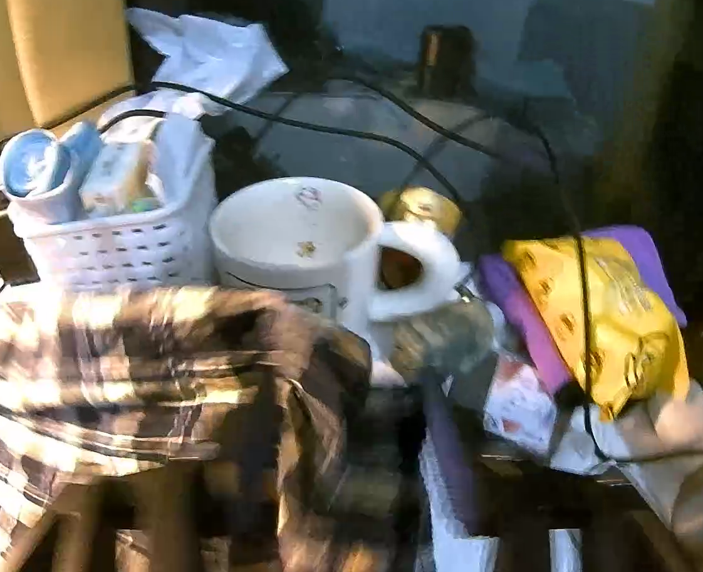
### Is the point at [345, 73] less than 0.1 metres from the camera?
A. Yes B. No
B.

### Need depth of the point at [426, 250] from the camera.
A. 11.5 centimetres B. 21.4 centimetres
B.

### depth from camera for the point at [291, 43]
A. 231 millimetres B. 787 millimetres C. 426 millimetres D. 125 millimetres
A.

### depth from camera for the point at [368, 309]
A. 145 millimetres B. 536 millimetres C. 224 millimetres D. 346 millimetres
C.

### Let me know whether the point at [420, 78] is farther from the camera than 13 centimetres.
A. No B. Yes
B.

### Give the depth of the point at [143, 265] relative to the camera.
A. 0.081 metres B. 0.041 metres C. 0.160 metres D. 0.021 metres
C.

